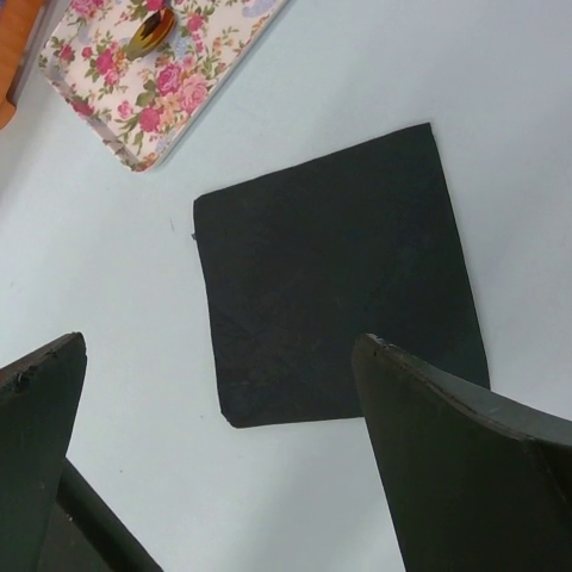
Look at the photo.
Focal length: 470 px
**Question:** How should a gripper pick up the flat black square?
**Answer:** Pinch it gently at an edge or corner and lift slowly, since it looks thin and may be flexible.

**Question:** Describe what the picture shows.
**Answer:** A flat black square lies on a pale surface between dark gripper fingers, with a floral-patterned tray holding a small item near the top left and part of an orange object at the edge.

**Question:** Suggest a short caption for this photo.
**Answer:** Dark cloth square on a pale table

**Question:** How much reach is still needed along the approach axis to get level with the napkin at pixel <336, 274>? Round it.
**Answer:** Approximately 6 inches.

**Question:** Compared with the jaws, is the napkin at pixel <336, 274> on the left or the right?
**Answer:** Right.

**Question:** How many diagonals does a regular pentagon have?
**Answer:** A regular pentagon has five diagonals.

